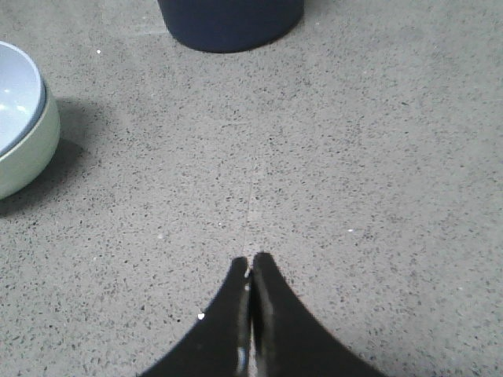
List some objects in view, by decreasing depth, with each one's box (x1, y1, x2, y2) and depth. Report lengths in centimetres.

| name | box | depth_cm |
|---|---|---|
| dark navy pot | [158, 0, 304, 53] | 37.6 |
| light green bowl | [0, 82, 60, 200] | 28.0 |

